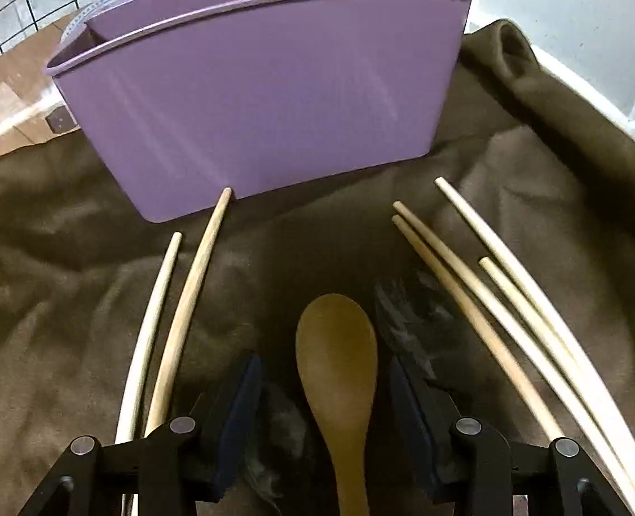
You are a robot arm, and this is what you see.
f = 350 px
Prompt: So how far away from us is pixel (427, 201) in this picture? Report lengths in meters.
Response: 0.168

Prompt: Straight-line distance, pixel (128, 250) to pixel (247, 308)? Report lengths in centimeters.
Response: 7.5

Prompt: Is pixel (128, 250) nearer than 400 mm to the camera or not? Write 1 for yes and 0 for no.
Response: 1

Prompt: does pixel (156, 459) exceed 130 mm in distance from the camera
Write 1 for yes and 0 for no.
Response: 0

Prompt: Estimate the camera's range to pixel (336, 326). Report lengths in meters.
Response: 0.127

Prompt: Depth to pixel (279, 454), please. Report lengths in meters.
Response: 0.108

